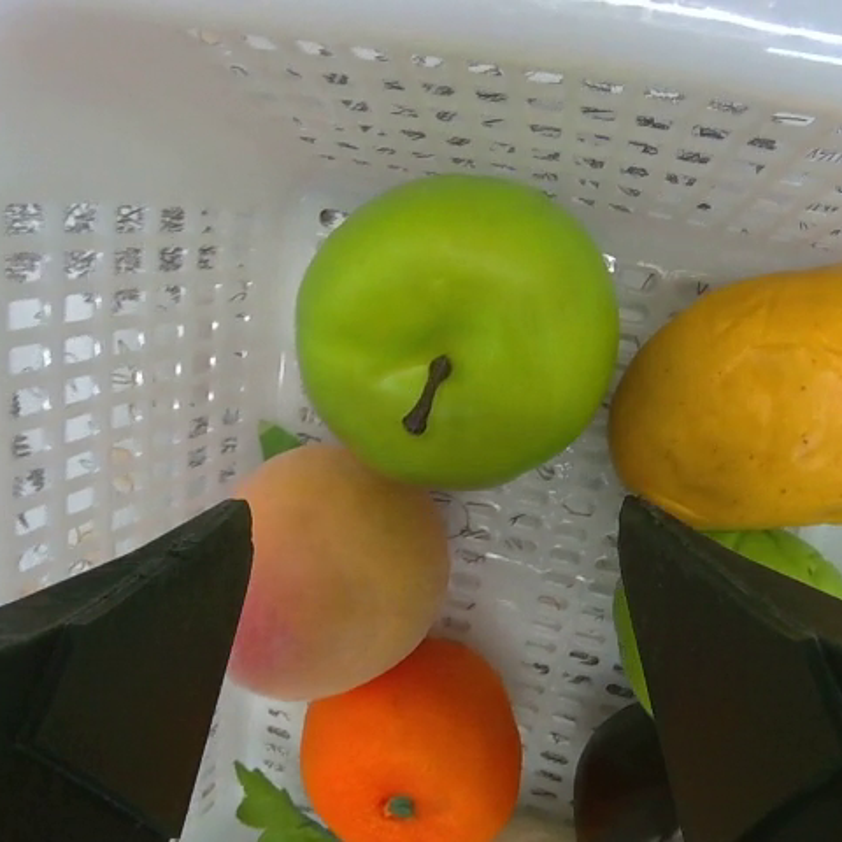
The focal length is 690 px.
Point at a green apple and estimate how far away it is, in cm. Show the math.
Pixel: (458, 320)
Edge pixels: (297, 346), (616, 317)
Size in the image = √((616 − 297)² + (346 − 317)²) = 320 px
True size ≈ 7.1 cm
Distance from the camera = focal length × true size ÷ size in the image = 690 × 7.1 ÷ 320 = 15.3 cm
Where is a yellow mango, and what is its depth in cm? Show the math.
Pixel: (813, 395)
Edge pixels: (797, 271), (814, 523)
Size in the image = √((814 − 797)² + (523 − 271)²) = 253 px
True size ≈ 6.0 cm
Distance from the camera = focal length × true size ÷ size in the image = 690 × 6.0 ÷ 253 = 16.4 cm
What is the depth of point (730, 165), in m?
0.14
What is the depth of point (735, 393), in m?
0.15
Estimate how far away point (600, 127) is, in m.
0.13
